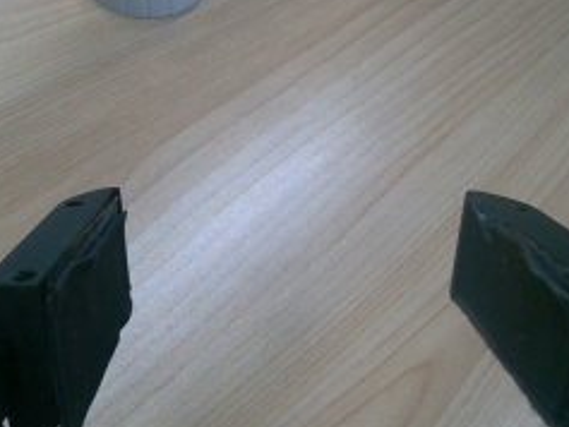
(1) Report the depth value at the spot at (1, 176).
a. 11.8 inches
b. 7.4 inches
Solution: b
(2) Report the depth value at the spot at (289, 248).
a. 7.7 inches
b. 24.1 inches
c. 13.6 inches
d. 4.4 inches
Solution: a
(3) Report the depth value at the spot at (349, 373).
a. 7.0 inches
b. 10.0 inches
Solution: a
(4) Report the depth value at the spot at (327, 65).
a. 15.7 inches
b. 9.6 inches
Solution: b
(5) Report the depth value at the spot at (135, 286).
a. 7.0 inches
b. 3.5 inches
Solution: a
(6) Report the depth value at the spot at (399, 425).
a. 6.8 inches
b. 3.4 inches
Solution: a
